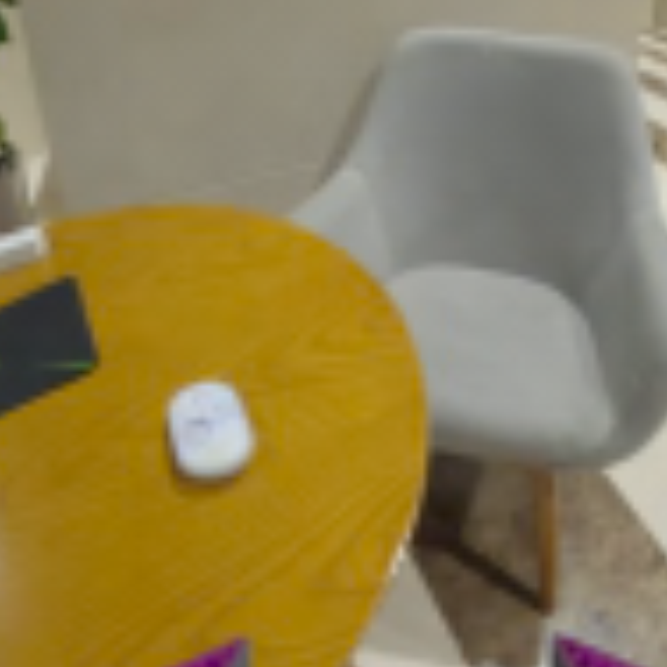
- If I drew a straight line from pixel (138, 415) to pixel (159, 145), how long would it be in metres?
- 0.848 metres
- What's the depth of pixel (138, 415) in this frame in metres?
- 0.511 metres
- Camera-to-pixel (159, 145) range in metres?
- 1.200 metres
